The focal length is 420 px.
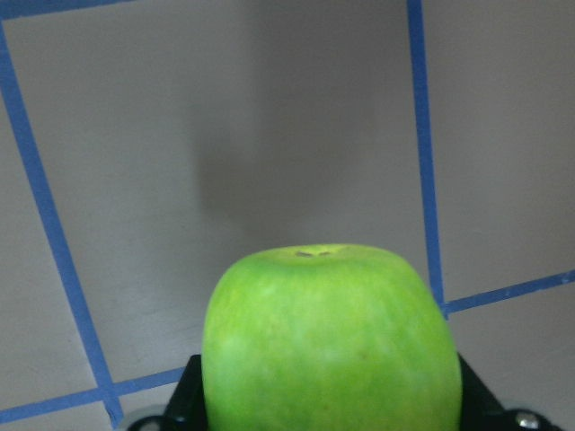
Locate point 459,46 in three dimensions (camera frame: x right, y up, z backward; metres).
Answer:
(0.109, 0.110, -0.267)

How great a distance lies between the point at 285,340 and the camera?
0.460 ft

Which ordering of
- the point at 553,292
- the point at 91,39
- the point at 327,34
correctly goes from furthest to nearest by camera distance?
the point at 553,292 → the point at 327,34 → the point at 91,39

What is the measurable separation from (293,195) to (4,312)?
0.635 feet

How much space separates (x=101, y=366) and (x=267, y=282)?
0.571 feet

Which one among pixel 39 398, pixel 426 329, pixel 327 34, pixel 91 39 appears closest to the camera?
pixel 426 329

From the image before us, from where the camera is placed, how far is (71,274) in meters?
0.258

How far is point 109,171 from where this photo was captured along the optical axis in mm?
248

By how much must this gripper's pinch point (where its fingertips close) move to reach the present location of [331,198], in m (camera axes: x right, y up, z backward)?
(0.015, 0.070, -0.115)

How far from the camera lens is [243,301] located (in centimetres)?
16.1

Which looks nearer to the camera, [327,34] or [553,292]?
[327,34]

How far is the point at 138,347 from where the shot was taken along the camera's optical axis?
0.906 feet

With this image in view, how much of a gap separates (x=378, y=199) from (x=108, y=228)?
174 mm

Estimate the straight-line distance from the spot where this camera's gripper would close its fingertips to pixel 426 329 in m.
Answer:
0.071

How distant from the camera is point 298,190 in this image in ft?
0.887

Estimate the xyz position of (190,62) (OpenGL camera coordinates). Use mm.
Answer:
(-58, 90, -242)

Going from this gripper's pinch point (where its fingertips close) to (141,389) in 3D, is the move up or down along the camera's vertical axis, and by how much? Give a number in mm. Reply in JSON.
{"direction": "down", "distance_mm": 60}

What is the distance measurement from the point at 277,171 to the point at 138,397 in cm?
18.1

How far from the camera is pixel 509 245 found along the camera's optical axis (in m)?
0.307

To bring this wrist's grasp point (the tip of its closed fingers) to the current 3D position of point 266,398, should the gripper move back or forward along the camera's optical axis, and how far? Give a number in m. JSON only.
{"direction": "back", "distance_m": 0.028}

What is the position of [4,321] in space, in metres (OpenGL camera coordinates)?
(-0.177, -0.065, -0.258)

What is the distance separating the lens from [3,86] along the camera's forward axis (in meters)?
0.229

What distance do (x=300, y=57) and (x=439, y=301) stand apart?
197 millimetres

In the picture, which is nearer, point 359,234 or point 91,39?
point 91,39

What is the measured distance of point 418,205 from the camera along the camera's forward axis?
0.287m

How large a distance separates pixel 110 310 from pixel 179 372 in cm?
6.3
